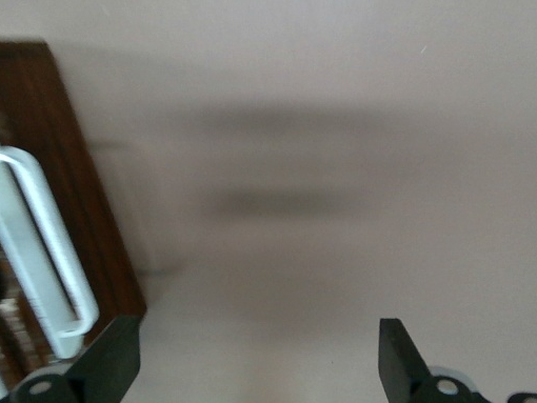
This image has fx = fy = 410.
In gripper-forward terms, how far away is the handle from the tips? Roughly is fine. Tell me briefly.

The handle: 180 millimetres.

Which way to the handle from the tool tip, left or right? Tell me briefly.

Left for the handle.

